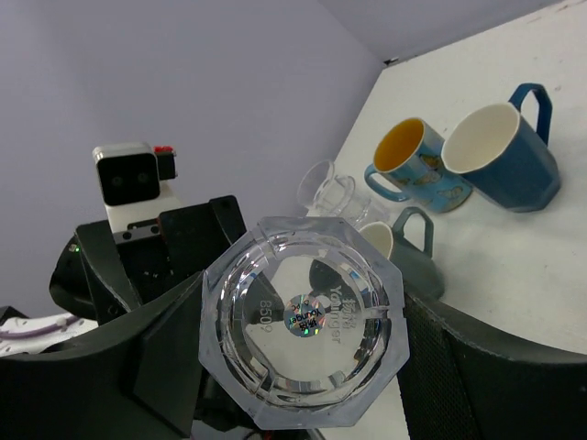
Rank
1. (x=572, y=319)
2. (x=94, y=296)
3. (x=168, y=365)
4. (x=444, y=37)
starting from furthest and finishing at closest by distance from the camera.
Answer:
(x=444, y=37) → (x=572, y=319) → (x=94, y=296) → (x=168, y=365)

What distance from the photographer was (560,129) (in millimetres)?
414

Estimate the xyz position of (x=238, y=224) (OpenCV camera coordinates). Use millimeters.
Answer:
(-49, -1, 279)

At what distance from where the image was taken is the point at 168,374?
0.284 feet

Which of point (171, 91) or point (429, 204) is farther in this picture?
point (171, 91)

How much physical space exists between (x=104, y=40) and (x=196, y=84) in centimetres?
17.7

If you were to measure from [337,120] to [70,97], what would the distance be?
1.856ft

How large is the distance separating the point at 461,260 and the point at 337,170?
425mm

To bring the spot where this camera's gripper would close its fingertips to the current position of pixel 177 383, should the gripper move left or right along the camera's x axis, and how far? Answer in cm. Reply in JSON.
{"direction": "left", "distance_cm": 3.0}

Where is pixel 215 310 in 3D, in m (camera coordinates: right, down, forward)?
(-0.026, 0.026, 0.109)

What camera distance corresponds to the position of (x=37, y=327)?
0.40m

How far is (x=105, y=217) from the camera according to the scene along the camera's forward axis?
70.4cm

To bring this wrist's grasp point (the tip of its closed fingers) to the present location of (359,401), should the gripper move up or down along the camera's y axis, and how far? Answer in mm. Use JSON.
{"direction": "down", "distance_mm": 33}

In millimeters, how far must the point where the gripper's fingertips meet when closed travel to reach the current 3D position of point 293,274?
38

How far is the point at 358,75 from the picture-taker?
0.89 m

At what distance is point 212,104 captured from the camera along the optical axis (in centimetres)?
75.8

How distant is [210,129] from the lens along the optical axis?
30.07 inches

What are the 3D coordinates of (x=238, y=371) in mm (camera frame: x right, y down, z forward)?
(-18, 43, 107)

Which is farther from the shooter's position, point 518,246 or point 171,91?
point 171,91

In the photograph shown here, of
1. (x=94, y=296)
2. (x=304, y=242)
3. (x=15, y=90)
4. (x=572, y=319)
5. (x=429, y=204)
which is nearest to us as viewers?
(x=304, y=242)

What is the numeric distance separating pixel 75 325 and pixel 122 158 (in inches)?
9.07

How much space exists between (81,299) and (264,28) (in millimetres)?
694

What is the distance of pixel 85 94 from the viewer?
0.66m

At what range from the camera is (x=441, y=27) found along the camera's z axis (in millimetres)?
719

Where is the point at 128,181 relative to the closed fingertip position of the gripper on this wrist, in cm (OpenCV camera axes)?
(-12.8, -5.1, 12.2)

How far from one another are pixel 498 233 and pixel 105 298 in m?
0.40

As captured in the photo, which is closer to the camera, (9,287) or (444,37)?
(9,287)
